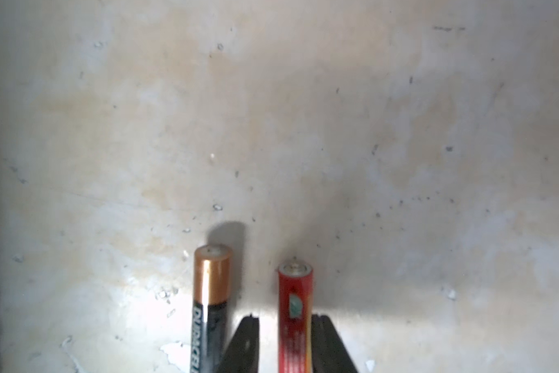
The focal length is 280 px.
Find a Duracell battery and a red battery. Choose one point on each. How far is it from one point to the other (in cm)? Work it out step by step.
Duracell battery: at (214, 254), depth ≈ 9.8 cm
Red battery: at (296, 273), depth ≈ 9.8 cm
Difference in the image plane ≈ 3.0 cm
Depth difference = 9.8 − 9.8 = 0.0 cm
Total distance = √(difference in the image plane² + depth difference²) = √(3.0² + 0.0²) = 3.0 cm
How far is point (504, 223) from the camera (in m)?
0.109
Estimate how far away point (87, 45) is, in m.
0.099
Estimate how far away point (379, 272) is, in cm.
11.0
